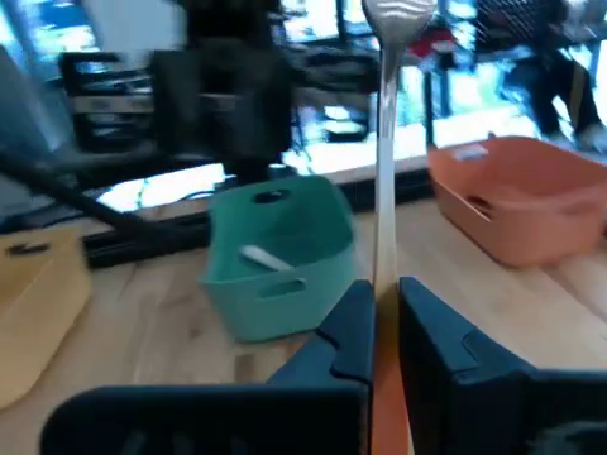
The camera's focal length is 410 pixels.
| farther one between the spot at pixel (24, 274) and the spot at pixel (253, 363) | spot at pixel (24, 274) |
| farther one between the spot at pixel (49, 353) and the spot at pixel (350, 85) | spot at pixel (49, 353) |
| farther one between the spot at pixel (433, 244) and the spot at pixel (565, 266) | spot at pixel (433, 244) |
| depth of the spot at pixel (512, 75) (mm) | 2793 |
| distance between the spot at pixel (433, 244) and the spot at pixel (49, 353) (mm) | 405 |
